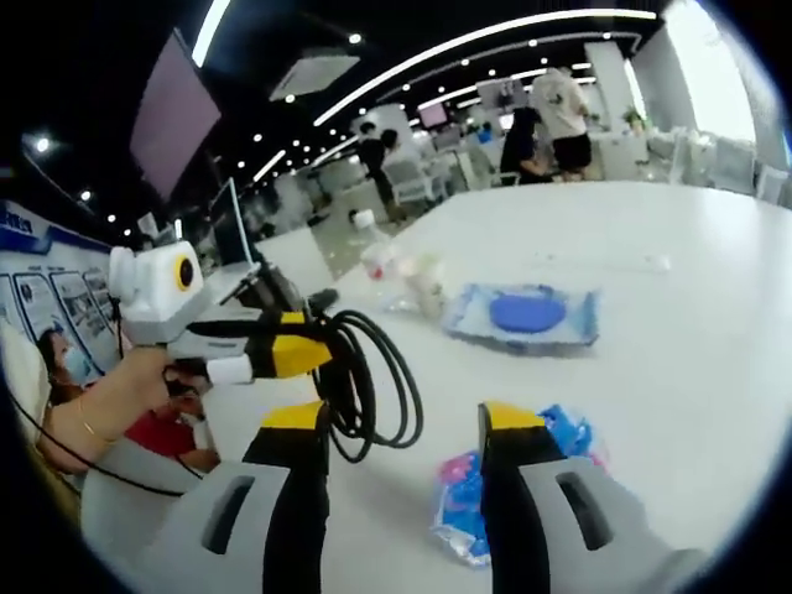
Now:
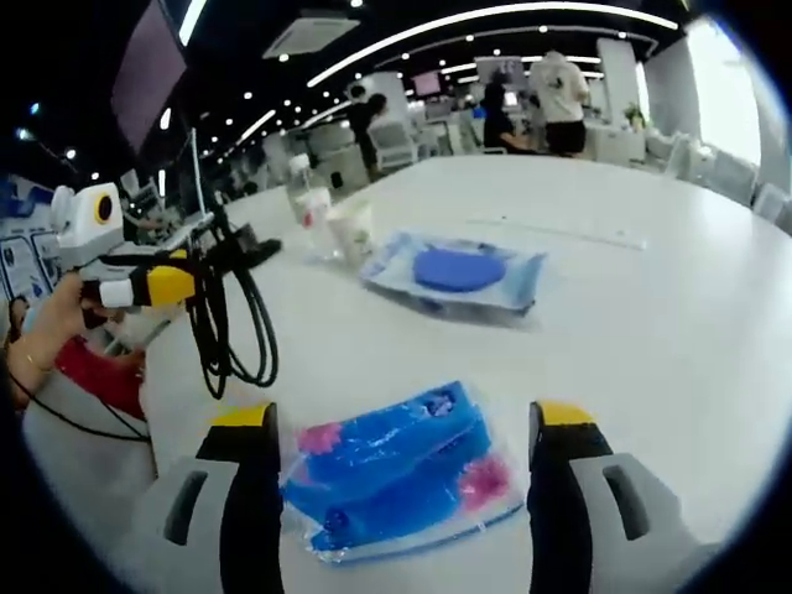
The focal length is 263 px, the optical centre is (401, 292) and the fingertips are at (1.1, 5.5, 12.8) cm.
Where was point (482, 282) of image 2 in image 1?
[552, 322]
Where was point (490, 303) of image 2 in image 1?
[566, 341]
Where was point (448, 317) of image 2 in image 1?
[529, 355]
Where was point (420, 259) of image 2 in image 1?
[494, 306]
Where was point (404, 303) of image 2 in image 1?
[487, 346]
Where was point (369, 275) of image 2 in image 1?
[452, 324]
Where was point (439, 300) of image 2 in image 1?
[525, 342]
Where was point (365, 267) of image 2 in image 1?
[446, 318]
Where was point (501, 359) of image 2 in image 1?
[580, 385]
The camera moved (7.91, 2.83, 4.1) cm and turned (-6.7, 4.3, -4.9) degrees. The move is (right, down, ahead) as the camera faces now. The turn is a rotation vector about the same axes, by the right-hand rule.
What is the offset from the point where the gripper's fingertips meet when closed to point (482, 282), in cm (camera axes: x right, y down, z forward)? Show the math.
Match in image 1: (552, 322)
Lens distortion: too large to triangulate
Depth by eye ~ 25.6 cm
Right of the camera ~ 8.1 cm
Down from the camera ~ -0.9 cm
From the fingertips = (right, down, depth) - fingertips = (8.1, -0.9, 25.6) - (1.1, 5.5, 12.8) = (7.0, -6.4, 12.8) cm
Between the fingers? no
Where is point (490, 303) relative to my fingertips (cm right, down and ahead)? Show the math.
Match in image 1: (566, 341)
Lens distortion: too large to triangulate
Depth by eye ~ 22.6 cm
Right of the camera ~ 8.0 cm
Down from the camera ~ 1.0 cm
From the fingertips = (right, down, depth) - fingertips = (8.0, 1.0, 22.6) - (1.1, 5.5, 12.8) = (6.9, -4.5, 9.8) cm
Between the fingers? no
